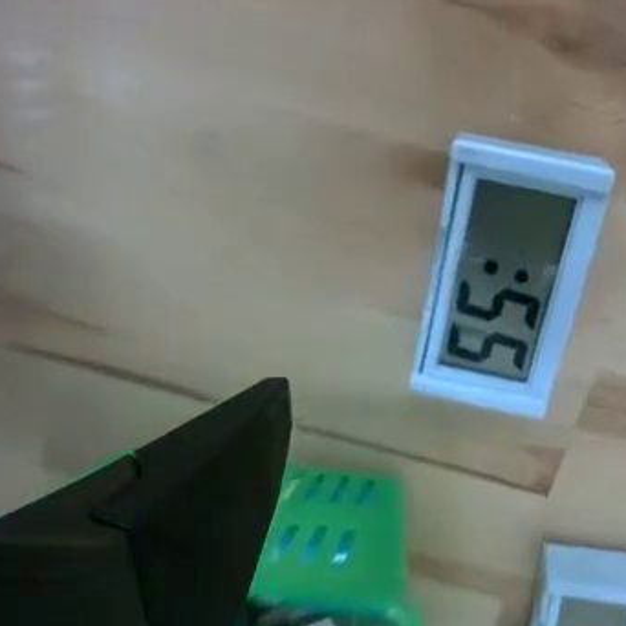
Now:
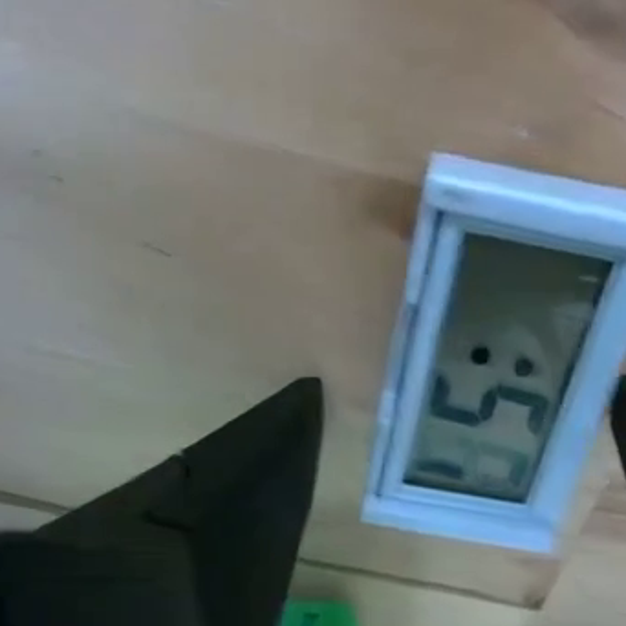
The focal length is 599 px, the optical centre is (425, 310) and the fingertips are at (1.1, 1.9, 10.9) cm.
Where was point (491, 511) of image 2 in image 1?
[501, 386]
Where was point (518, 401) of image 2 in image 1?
[519, 302]
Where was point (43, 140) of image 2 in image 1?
[213, 127]
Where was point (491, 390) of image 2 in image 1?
[499, 293]
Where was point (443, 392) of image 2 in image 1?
[466, 294]
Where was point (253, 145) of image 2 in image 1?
[342, 127]
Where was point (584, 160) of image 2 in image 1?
[562, 136]
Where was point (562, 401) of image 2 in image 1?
[549, 302]
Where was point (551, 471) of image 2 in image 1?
[542, 355]
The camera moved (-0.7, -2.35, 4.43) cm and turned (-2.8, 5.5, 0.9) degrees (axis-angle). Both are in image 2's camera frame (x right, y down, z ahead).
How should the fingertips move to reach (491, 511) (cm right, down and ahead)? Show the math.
Same point in image 1: (501, 386)
Lens distortion: small
Corrected for the turn = (501, 386) rotated by (2.8, -5.5, -0.9) degrees = (444, 355)
Parallax in y = 355 − 511 = -156 px
Pixels from centre = 355 − 310 = 45 px
Depth = (focal length × move down − pixels from centre × move ahead) / parallax = (599 × (-2.35) − 45 × 4.43) / (-156) = (-1407.65 − 199.35) / (-156) = -1607 / (-156) = 10.3 cm
Right of the camera = (x − centre x) × depth / focal length = (491 − 425) × 10.3 / 599 = 1.1 cm
Down from the camera = (y − centre y) × depth / focal length = (511 − 310) × 10.3 / 599 = 3.5 cm
From the fingertips = (right, down, depth) − fingertips = (1.1, 3.5, 10.3) − (1.1, 1.9, 10.9) = (0.0, 1.6, -0.6) cm
Between the fingers? maybe
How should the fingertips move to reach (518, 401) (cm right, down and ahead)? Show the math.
Same point in image 1: (519, 302)
Lens distortion: small
Corrected for the turn = (519, 302) rotated by (2.8, -5.5, -0.9) degrees = (461, 272)
Parallax in y = 272 − 401 = -129 px
Pixels from centre = 272 − 310 = -38 px
Depth = (focal length × move down − pixels from centre × move ahead) / parallax = (599 × (-2.35) − (-38) × 4.43) / (-129) = (-1407.65 − (-168.34)) / (-129) = -1239.31 / (-129) = 9.6 cm
Right of the camera = (x − centre x) × depth / focal length = (518 − 425) × 9.6 / 599 = 1.5 cm
Down from the camera = (y − centre y) × depth / focal length = (401 − 310) × 9.6 / 599 = 1.5 cm
From the fingertips = (right, down, depth) − fingertips = (1.5, 1.5, 9.6) − (1.1, 1.9, 10.9) = (0.4, -0.4, -1.3) cm
Between the fingers? yes
